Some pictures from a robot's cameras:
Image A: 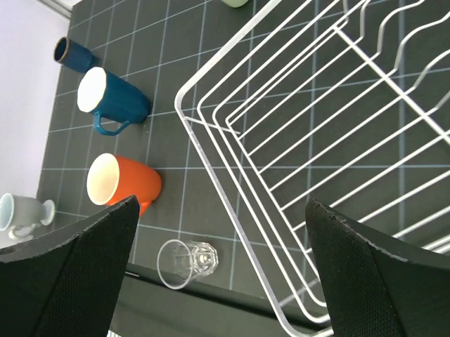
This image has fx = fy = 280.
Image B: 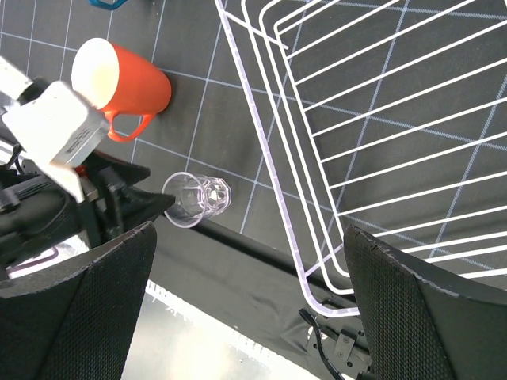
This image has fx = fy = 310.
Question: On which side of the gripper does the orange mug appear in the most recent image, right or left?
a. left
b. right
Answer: a.

